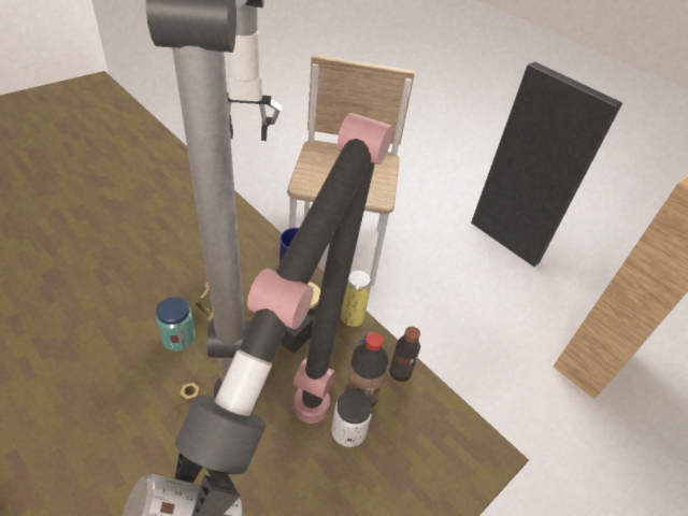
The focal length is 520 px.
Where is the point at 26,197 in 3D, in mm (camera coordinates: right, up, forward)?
(-832, 159, 1356)

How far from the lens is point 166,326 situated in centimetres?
101.0

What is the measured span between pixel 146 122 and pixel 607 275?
2.22m

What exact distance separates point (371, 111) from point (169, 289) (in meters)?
1.34

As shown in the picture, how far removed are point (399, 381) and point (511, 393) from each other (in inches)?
45.36

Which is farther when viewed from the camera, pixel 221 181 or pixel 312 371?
pixel 312 371

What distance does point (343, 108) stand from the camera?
87.02 inches

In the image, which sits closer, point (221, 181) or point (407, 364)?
point (221, 181)

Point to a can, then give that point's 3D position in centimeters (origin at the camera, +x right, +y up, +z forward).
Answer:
(356, 298), at (2.6, -8.5, 108.6)

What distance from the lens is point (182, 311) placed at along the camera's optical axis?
3.335 ft

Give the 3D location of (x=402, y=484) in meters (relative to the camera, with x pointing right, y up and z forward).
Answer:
(0.104, -0.403, 0.922)

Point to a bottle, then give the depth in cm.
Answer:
(368,367), 92.1 cm

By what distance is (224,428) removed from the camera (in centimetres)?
53.1

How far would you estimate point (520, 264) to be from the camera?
2.58 m

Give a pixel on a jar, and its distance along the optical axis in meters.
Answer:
[175,324], 1.008 meters

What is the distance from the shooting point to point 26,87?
1.73 meters

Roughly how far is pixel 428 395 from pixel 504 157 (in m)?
1.67

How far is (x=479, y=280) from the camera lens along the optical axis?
2475 mm

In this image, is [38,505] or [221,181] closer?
[221,181]

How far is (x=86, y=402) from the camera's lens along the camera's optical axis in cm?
97.2
